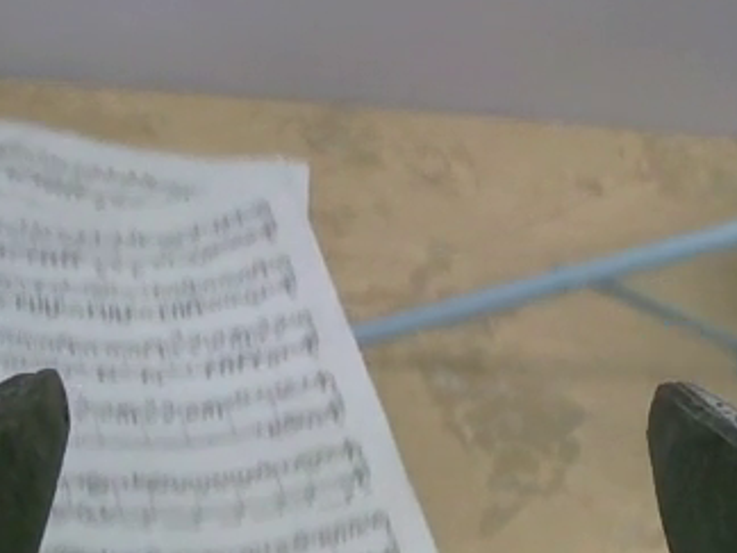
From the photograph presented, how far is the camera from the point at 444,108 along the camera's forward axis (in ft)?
2.478

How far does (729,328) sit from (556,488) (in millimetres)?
211

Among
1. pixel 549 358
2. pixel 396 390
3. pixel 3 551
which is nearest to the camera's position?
pixel 3 551

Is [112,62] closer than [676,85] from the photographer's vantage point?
Yes

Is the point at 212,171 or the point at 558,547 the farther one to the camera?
the point at 212,171

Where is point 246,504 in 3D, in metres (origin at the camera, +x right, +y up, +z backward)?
(-0.059, -0.110, -0.486)

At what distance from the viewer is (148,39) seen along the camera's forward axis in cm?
65.4

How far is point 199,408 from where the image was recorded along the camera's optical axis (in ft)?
1.697

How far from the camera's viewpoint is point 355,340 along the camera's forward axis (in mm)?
551

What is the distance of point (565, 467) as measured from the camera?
573mm

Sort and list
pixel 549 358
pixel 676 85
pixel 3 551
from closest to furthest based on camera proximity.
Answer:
pixel 3 551 < pixel 549 358 < pixel 676 85

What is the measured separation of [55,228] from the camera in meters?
0.570

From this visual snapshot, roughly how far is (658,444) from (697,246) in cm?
37.1

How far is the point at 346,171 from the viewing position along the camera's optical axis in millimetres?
681

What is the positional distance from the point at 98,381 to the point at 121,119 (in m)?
0.218

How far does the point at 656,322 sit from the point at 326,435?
275 millimetres

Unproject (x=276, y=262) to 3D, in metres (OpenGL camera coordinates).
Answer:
(-0.054, 0.009, -0.583)

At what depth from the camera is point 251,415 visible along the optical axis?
20.48 inches

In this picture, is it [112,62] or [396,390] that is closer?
[396,390]

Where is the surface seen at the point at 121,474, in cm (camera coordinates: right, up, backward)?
(-11.5, -9.2, -46.7)

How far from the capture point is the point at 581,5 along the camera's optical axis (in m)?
0.705

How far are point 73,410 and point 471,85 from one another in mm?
402

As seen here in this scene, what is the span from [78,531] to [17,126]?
0.295m
